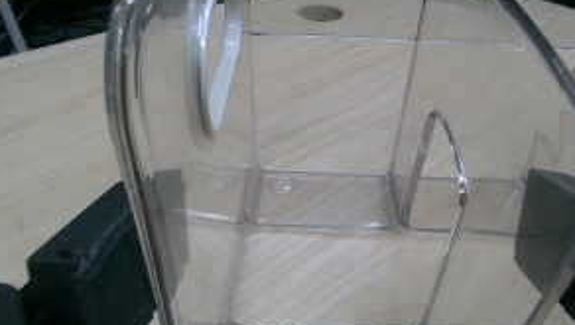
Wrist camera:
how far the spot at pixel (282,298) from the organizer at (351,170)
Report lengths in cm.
Looks like 9.5 centimeters.
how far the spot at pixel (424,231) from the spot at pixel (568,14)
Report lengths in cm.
Looks like 12.0 centimeters.
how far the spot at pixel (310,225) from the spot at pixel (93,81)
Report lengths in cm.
Looks like 21.5 centimeters.
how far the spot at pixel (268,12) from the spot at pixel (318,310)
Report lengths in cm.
Looks like 13.4 centimeters.
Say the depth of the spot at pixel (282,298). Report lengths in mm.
Maybe 188 millimeters.
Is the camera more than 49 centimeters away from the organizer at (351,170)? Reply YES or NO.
NO
